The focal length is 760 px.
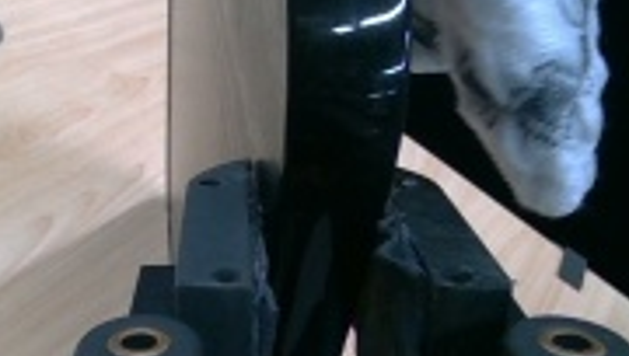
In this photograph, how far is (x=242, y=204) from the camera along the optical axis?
0.10 m

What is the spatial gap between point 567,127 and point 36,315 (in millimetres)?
304

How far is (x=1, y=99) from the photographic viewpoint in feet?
1.54

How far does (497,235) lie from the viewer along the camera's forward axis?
611 millimetres

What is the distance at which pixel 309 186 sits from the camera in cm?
8.9

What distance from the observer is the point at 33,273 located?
381 mm

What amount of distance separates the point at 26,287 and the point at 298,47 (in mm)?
332

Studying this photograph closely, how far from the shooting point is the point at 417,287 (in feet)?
0.27

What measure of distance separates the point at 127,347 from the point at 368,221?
3.3 cm

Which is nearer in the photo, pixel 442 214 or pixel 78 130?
pixel 442 214

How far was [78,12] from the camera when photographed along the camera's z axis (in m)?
0.58

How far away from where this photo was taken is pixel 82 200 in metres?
0.43

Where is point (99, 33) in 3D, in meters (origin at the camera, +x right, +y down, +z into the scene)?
(-0.165, -0.111, 0.572)

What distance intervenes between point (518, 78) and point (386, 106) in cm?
5.1

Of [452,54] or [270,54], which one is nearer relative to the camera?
[270,54]

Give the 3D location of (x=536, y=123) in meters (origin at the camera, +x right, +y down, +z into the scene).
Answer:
(0.036, -0.009, 0.131)

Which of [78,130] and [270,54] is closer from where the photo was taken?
[270,54]

